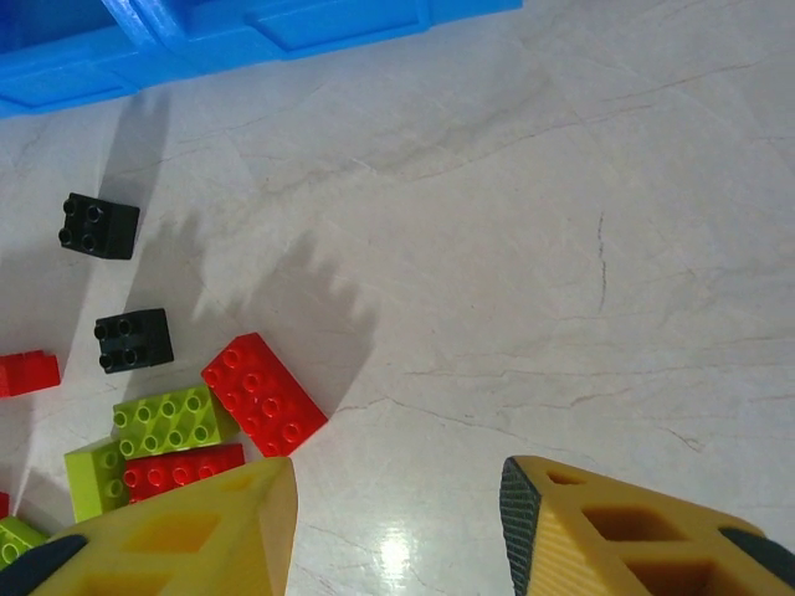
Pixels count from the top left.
With fingertips that can travel 0.3 m in a straight line, would the gripper fail to reach the lime-green brick @ <186, 419>?
A: No
B: Yes
=> A
which direction should the gripper slide sideways so it gets closer to the red studded rectangular brick @ <252, 384>?
A: left
B: right
=> A
